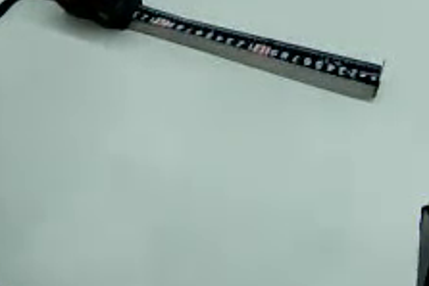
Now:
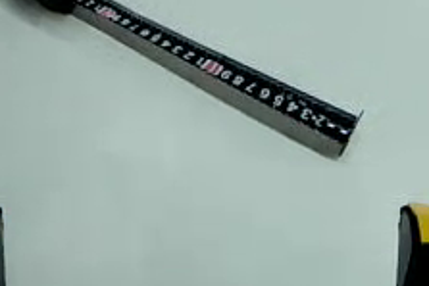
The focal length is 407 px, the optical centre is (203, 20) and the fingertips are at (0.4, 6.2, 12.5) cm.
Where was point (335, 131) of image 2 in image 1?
[367, 79]
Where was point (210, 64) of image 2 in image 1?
[259, 47]
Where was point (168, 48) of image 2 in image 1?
[222, 42]
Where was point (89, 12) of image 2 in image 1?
[145, 24]
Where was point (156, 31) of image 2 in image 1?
[208, 30]
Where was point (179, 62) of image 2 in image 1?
[233, 50]
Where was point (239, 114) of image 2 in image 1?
[286, 80]
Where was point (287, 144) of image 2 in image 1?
[327, 97]
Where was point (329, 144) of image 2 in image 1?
[364, 89]
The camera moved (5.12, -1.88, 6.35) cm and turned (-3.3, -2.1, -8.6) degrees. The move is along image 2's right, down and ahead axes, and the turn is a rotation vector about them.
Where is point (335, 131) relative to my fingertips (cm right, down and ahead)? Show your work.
Same point in image 1: (367, 79)
Lens distortion: noticeable, but triangulation still works here
Without the rotation = (367, 79) rotated by (3.3, 2.1, 8.6) degrees = (374, 81)
Parallax in y = 81 - 131 = -50 px
Pixels from centre = 81 - 20 = 61 px
Depth = (focal length × move down - pixels from centre × move ahead) / parallax = (407 × (-1.88) - 61 × 6.35) / (-50) = (-765.16 - 387.35) / (-50) = -1152.51 / (-50) = 23.1 cm
Right of the camera ≈ 7.9 cm
Down from the camera ≈ 6.7 cm
Offset = (right, down, depth) - fingertips = (7.9, 6.7, 23.1) - (0.4, 6.2, 12.5) = (7.5, 0.5, 10.6) cm
Between the fingers? no
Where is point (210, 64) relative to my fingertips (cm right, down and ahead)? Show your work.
Same point in image 1: (259, 47)
Lens distortion: small
Without the rotation = (259, 47) rotated by (3.3, 2.1, 8.6) degrees = (271, 33)
Parallax in x = 271 - 210 = 61 px
Pixels from centre = 271 - 203 = 68 px
Depth = (focal length × move right - pixels from centre × move ahead) / parallax = (407 × 5.12 - 68 × 6.35) / 61 = (2083.84 - 431.8) / 61 = 1652.04 / 61 = 27.1 cm
Right of the camera = (x - centre x) × depth / focal length = (210 - 203) × 27.1 / 407 = 0.5 cm
Down from the camera = (y - centre y) × depth / focal length = (64 - 20) × 27.1 / 407 = 2.9 cm
Offset = (right, down, depth) - fingertips = (0.5, 2.9, 27.1) - (0.4, 6.2, 12.5) = (0.1, -3.3, 14.6) cm
Between the fingers? no
